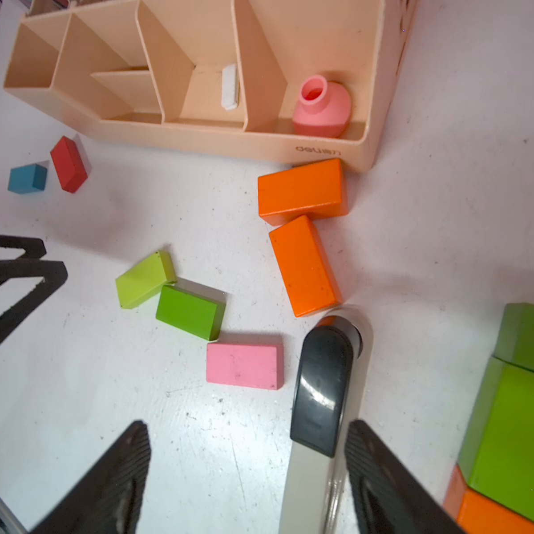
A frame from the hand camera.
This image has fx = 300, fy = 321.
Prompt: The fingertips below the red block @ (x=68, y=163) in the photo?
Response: yes

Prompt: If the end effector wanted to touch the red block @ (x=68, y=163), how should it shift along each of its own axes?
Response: left 22.1 cm, then up 3.1 cm, then forward 30.3 cm

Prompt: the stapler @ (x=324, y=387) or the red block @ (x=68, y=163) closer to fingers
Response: the stapler

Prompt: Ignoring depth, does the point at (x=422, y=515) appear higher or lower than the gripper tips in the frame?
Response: lower

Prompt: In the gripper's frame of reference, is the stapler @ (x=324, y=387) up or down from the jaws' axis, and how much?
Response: down 3.7 cm

